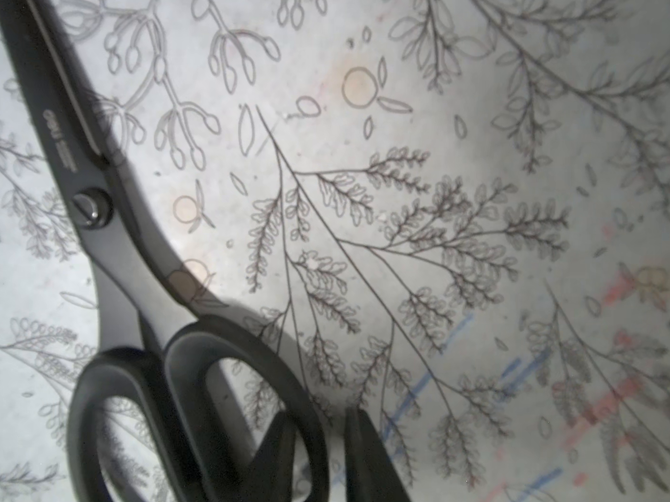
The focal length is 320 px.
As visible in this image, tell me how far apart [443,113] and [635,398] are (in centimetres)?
9.7

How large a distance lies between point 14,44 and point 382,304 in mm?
112

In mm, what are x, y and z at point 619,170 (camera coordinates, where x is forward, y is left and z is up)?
(88, -75, 20)

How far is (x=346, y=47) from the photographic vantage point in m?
0.080

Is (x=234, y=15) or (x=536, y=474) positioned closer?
(x=234, y=15)

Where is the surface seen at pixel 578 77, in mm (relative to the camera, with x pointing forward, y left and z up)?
(84, -62, 41)

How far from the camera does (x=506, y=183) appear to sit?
0.088 m

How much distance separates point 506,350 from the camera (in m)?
0.096

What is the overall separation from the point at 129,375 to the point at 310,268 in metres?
0.057

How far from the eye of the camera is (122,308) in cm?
8.8

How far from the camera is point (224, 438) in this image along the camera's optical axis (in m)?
0.097

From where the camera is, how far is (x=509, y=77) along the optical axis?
0.083 m

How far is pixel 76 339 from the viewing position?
90mm

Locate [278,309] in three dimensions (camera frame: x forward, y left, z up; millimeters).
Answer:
(91, 16, -15)

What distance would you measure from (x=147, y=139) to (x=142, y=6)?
1.17 inches

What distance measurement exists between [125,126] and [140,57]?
17mm

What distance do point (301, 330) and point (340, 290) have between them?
1.6 centimetres

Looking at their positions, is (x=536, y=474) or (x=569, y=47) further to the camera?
(x=536, y=474)

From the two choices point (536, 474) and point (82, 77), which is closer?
point (82, 77)

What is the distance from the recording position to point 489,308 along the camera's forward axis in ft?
0.307

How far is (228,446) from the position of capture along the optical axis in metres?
0.097
